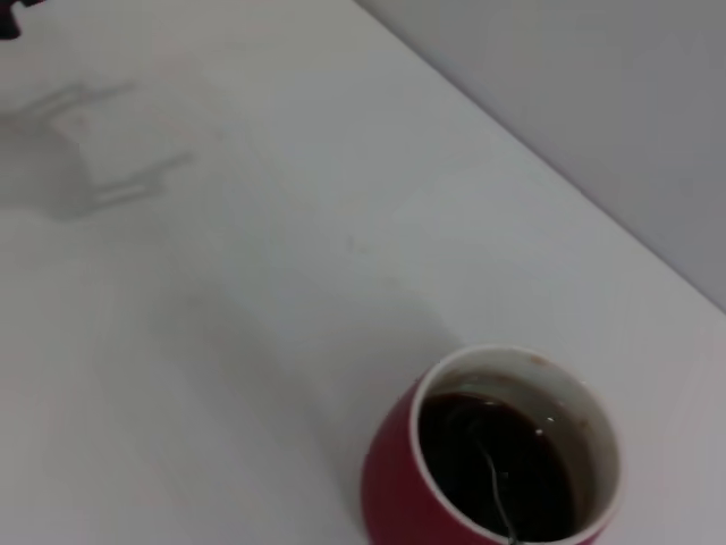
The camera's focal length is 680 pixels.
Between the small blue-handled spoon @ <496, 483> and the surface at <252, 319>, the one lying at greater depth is the surface at <252, 319>.
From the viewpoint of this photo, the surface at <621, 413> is 35.9cm away.
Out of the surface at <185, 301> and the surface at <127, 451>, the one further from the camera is the surface at <185, 301>.
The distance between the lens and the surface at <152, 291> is 34.9cm.
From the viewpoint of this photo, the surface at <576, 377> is 26.1cm away.
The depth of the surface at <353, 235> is 39.5cm.
